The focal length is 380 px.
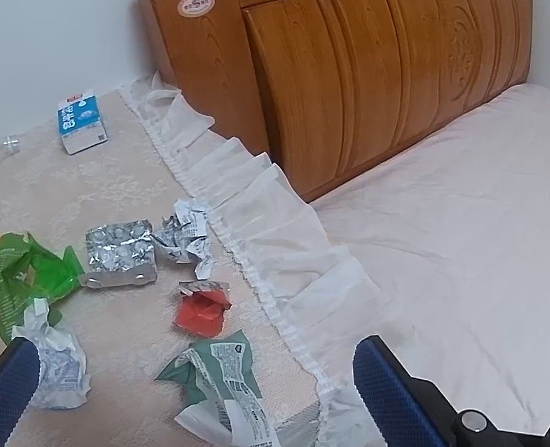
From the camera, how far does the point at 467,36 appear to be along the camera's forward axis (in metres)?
0.824

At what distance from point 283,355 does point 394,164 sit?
2.299 ft

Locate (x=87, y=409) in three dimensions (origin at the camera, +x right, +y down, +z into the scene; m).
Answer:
(-0.148, 0.156, 0.257)

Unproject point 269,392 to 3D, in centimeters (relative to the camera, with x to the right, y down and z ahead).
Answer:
(0.0, 12.9, 27.1)

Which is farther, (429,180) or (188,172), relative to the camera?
(429,180)

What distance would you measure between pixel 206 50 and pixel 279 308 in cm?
40.8

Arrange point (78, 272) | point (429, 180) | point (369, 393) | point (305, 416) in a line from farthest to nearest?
1. point (429, 180)
2. point (78, 272)
3. point (305, 416)
4. point (369, 393)

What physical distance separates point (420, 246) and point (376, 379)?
0.687 meters

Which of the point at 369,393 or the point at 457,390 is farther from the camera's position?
the point at 457,390

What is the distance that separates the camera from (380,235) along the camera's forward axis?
74.8 centimetres

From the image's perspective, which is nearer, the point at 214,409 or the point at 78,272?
the point at 214,409

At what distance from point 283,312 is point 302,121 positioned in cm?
42.4

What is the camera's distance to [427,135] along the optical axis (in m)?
0.956

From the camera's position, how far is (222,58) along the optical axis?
0.548m

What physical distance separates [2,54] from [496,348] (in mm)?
973

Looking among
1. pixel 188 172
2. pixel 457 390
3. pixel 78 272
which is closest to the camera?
pixel 78 272

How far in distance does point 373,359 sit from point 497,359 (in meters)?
0.642

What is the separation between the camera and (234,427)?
0.221 m

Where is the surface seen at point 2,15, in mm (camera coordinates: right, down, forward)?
(-388, -326, 395)

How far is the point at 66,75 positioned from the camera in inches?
20.44

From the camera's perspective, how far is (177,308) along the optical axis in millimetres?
322

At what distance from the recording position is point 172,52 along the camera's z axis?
501 mm

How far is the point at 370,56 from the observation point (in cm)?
67.3
